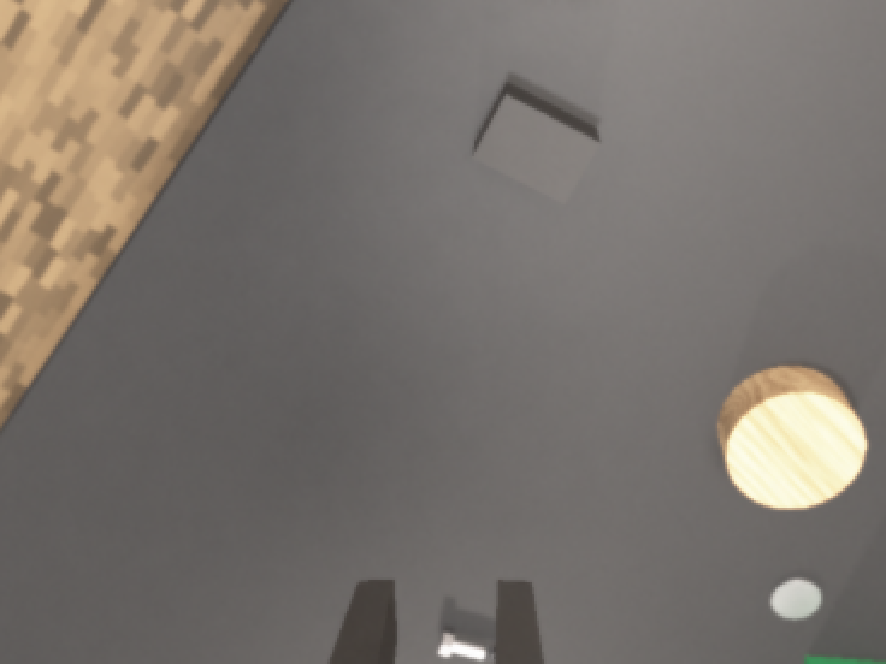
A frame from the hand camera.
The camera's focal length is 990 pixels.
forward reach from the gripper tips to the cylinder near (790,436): 23.3 cm
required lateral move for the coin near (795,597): Right
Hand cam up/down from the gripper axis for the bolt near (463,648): Down
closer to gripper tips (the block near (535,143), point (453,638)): The block near (535,143)
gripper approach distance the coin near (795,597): 25.2 cm
